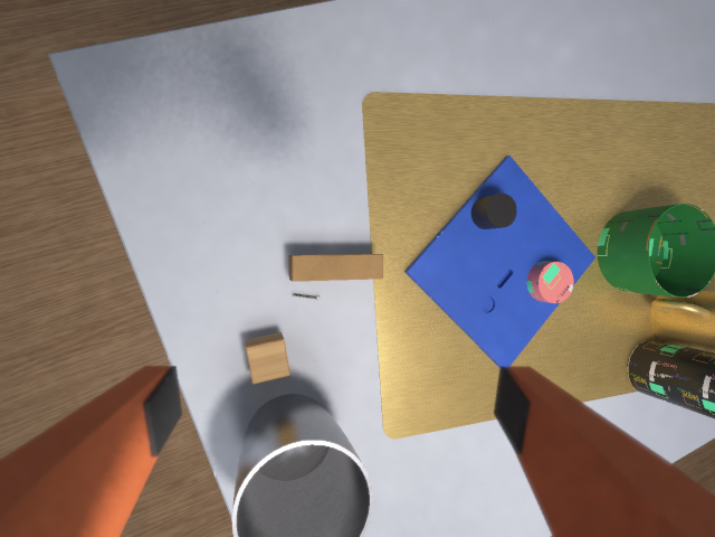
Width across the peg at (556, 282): 1.7 inches
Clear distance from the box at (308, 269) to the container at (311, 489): 4.2 inches
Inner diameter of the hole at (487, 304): 0.7 inches
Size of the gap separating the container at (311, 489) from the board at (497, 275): 5.9 inches
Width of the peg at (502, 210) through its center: 1.3 inches
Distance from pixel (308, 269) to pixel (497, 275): 8.1 inches
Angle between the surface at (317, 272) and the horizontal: 0°
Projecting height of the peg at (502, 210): 1.1 inches
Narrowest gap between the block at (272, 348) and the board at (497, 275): 5.3 inches
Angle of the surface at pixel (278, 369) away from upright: 90°
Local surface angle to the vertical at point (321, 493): 4°
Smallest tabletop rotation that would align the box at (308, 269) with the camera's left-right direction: 1°
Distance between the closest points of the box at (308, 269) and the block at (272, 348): 2.0 inches
